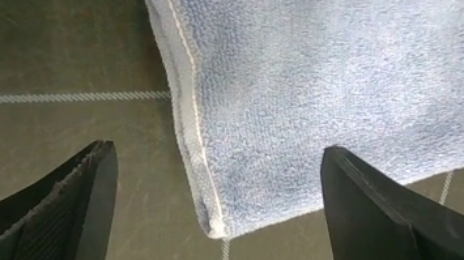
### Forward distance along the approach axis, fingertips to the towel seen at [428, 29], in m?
It's 0.060 m.

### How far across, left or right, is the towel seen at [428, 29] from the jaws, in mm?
Best guess: 78 mm right.

